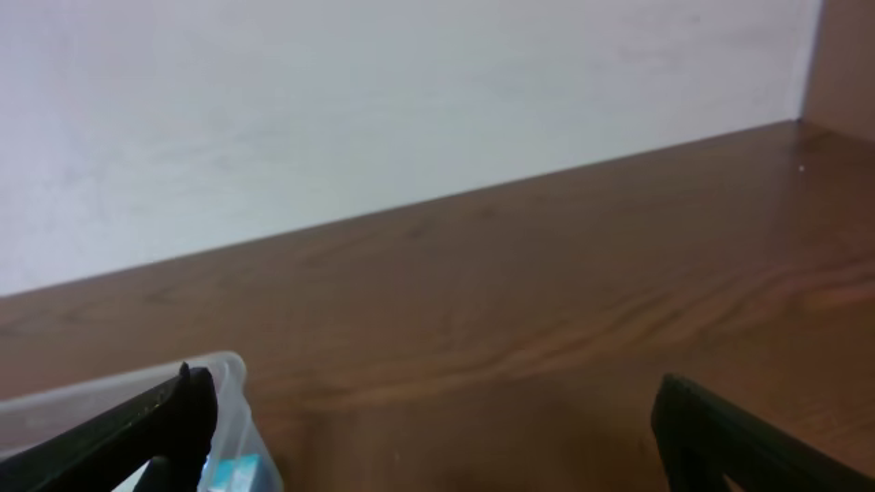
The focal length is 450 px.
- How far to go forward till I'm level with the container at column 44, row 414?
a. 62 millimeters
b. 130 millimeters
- b
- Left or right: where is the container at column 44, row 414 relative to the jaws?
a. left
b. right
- a
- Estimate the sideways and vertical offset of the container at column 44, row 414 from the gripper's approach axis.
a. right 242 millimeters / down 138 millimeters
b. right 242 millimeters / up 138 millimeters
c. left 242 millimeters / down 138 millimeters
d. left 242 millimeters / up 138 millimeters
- c
